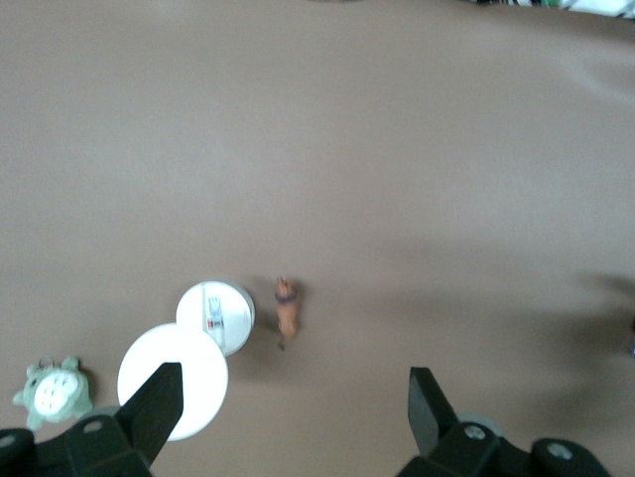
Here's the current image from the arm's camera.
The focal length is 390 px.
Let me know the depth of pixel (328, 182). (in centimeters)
about 61.4 centimeters

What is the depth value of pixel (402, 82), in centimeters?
about 60.2 centimeters

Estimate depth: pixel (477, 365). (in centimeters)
about 64.3 centimeters

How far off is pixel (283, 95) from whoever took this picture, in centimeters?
about 60.2 centimeters

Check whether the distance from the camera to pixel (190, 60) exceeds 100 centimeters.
no

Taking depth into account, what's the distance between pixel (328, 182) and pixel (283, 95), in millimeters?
about 152 millimeters

